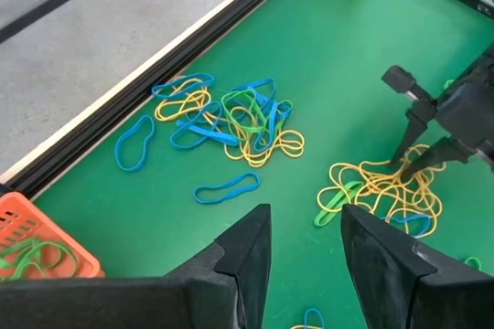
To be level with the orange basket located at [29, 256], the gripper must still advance 141 mm.
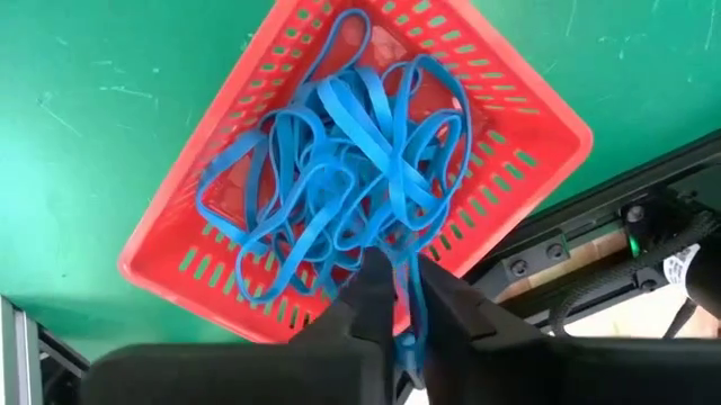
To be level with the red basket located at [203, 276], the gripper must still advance 44 mm.
